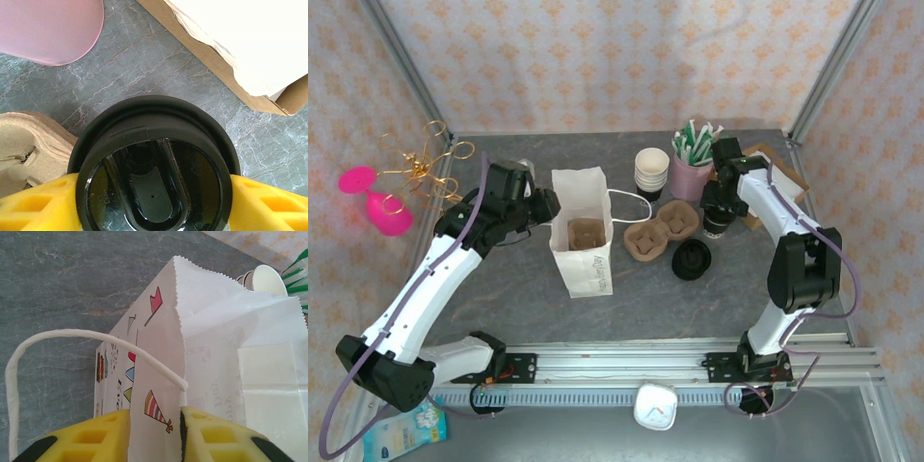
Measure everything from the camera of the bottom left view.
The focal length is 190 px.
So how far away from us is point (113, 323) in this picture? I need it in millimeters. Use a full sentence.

The depth of point (113, 323) is 363 millimeters.

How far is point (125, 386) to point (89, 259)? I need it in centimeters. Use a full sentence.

Measured point to point, point (125, 386) and point (89, 259) are 31.3 centimeters apart.

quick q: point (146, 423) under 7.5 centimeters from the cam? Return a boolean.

False

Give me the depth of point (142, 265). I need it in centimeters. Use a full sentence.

The camera is separated from point (142, 265) by 42.0 centimeters.

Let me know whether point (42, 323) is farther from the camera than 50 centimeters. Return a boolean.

False

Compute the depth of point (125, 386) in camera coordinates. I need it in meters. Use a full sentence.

Seen from the camera, point (125, 386) lies at a depth of 0.151 meters.

